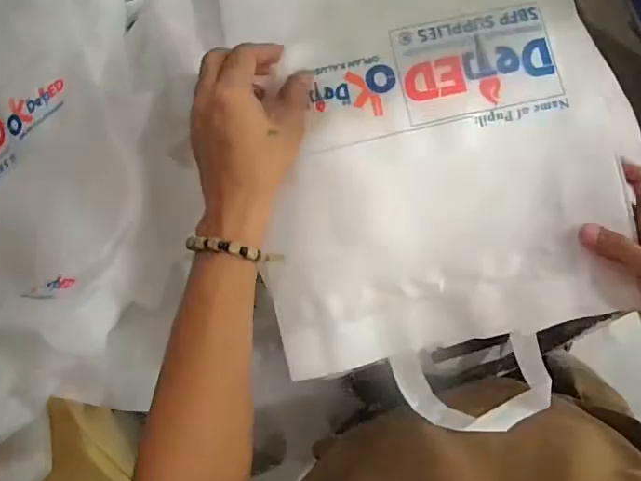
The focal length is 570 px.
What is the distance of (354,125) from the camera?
0.448 m

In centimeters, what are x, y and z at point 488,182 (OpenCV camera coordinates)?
(13.0, -4.6, 43.1)

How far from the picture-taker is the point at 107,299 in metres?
0.541

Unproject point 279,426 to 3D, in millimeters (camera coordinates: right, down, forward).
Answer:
(-49, 202, 606)

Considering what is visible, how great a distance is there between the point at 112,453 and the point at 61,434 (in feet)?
0.201

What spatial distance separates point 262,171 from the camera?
1.299 ft

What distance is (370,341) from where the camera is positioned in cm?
45.6

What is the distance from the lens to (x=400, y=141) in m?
0.445

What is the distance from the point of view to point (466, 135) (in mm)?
438

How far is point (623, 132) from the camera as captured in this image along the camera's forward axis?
0.423m

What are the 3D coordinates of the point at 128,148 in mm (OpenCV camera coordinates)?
(-200, -95, 565)

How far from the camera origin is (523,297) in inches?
16.99

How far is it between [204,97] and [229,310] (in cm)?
15.1

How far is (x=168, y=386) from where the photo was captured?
1.245 feet
